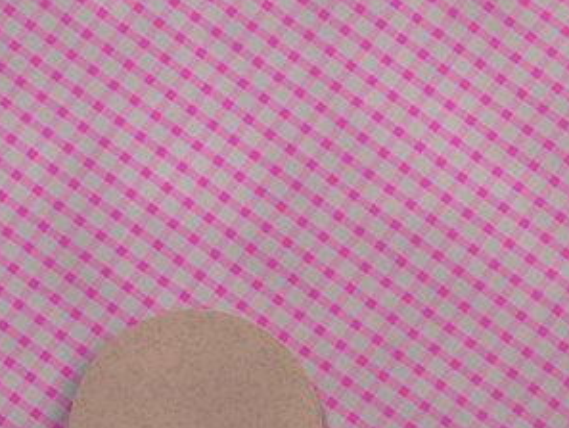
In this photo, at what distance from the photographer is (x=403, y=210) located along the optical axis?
1.316 ft

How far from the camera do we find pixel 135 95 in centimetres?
39.9

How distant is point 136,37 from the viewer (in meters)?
0.40

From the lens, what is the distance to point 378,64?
404 mm

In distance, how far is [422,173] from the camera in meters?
0.40

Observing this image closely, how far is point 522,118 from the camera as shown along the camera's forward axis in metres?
0.41
